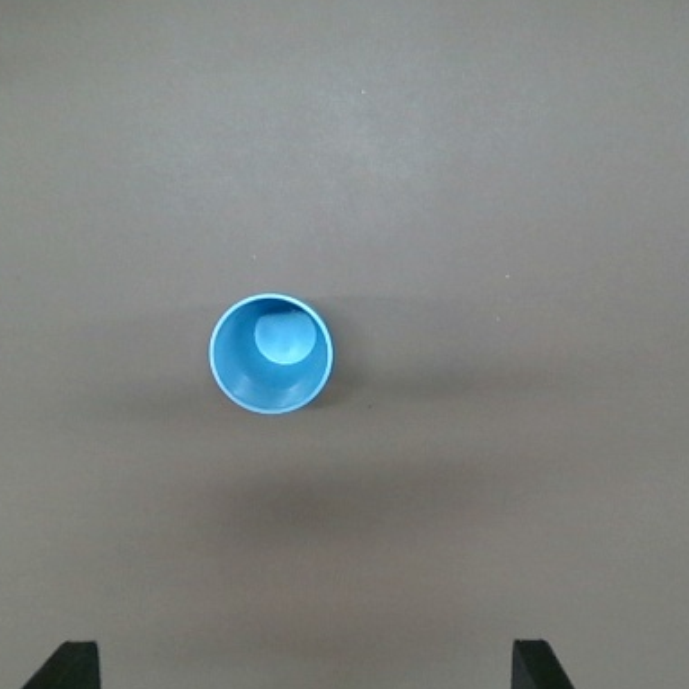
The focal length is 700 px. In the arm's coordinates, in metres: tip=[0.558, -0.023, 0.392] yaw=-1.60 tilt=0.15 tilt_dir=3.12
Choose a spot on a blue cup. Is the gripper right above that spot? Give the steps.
Blue cup: pixel (272, 351)
Spot straight below the gripper: (338, 351)
Error right in the image ≈ -0.052 m
Error up in the image ≈ 0.002 m
Image right, in the arm's axes = (cos(yaw), sin(yaw)) = (cos(-1.60), sin(-1.60)) = (-0.029, -1.000)
Image up, in the arm's axes = (-sin(yaw), cos(yaw)) = (1.000, -0.029)
Move = error right · image right + error up · image up = -0.052 · (-0.029, -1.000) + 0.002 · (1.000, -0.029) = (0.004, 0.052) m
New position = tip + move = (0.558, -0.023) + (0.004, 0.052) = (0.562, 0.029) m
Distance to move = √(0.004² + 0.052²) = 0.052 m
Lined up (within 0.02 m)? 0.052 ≥ 0.02, so no
